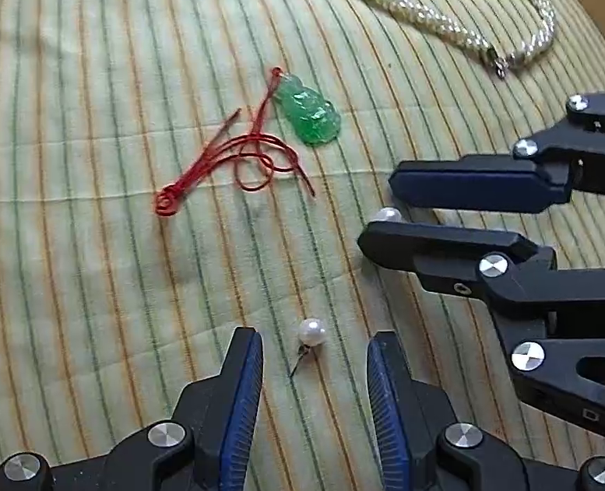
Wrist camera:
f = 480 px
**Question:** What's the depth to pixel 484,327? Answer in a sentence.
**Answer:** From the viewpoint of this photo, pixel 484,327 is 15.8 cm away.

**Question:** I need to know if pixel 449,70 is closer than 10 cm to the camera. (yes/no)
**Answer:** No

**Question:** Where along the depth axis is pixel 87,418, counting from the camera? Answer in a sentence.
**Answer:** Pixel 87,418 sits 12.2 cm from the camera.

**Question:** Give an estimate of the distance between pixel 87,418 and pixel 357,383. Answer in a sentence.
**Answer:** The direct distance between pixel 87,418 and pixel 357,383 works out to 8.2 cm.

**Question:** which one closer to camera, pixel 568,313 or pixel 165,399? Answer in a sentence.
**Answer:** Between pixel 165,399 and pixel 568,313, the nearer to the camera turns out to be pixel 568,313.

